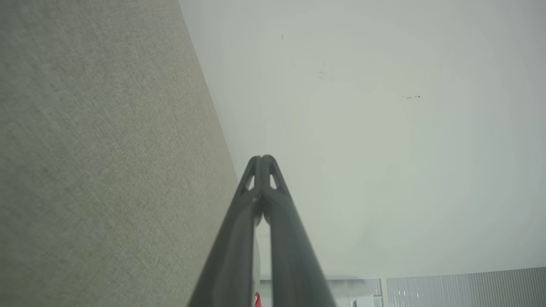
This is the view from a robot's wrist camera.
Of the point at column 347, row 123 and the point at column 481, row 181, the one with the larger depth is the point at column 481, row 181.
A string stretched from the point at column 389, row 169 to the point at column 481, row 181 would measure 396 millimetres.
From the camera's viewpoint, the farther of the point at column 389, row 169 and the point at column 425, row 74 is the point at column 389, row 169.
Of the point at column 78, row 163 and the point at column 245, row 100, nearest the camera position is the point at column 78, row 163.
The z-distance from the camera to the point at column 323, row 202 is 841 millimetres.
